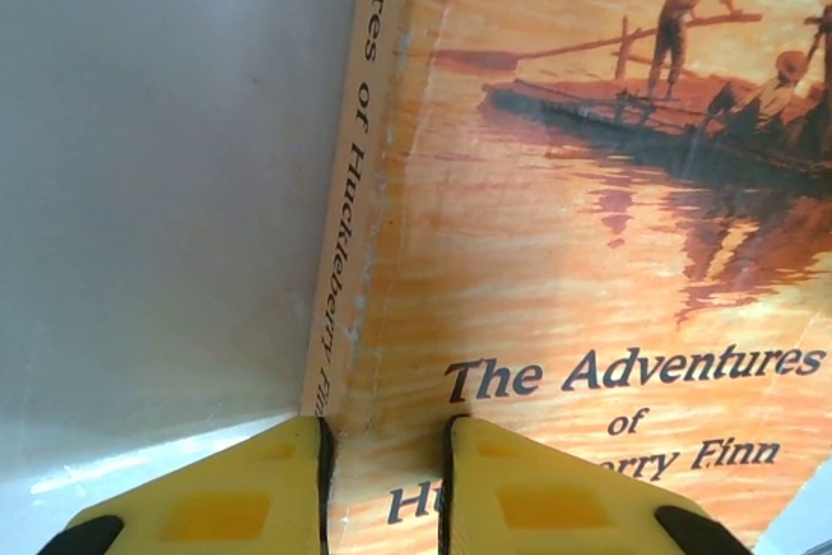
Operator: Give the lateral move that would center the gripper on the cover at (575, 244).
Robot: 2.4 centimeters right.
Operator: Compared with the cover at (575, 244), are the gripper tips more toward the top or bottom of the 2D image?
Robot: Bottom.
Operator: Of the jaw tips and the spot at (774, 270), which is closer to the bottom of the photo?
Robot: The jaw tips.
